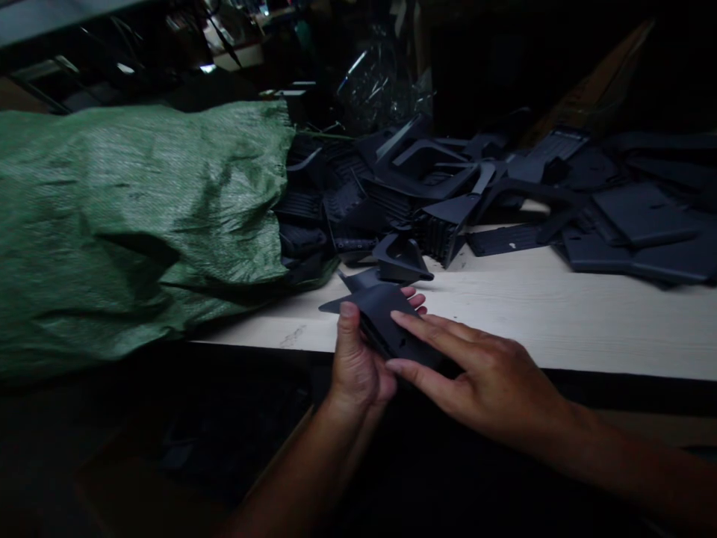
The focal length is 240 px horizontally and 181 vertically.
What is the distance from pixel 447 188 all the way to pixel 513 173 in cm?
17.7

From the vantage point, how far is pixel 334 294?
1.440ft

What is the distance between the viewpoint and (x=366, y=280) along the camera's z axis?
415 mm

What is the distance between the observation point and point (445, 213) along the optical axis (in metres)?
0.32

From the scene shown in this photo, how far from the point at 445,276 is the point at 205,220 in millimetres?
373

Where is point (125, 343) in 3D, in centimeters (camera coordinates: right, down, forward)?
(-36.0, 15.2, 38.9)

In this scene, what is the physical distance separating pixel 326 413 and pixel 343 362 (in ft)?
0.21

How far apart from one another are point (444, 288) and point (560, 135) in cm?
43.8

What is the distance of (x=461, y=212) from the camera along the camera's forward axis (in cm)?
31.2

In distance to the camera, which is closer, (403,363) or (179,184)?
(403,363)

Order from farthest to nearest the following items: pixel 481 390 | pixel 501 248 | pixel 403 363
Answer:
pixel 501 248 → pixel 403 363 → pixel 481 390

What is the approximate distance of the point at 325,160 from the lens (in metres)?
0.42

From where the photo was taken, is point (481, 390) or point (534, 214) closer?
point (481, 390)

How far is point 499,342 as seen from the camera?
7.46 inches

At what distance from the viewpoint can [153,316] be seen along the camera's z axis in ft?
1.32

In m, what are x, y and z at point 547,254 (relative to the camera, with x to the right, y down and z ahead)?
(0.317, -0.032, 0.379)

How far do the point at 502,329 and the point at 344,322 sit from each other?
258 mm

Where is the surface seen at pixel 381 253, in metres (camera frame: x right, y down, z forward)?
(0.035, -0.030, 0.357)

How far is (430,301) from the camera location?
1.283ft

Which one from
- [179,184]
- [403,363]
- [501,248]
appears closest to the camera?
[403,363]

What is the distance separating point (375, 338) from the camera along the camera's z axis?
0.23 metres

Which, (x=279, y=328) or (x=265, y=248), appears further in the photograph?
(x=279, y=328)

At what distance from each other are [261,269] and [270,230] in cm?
8.0
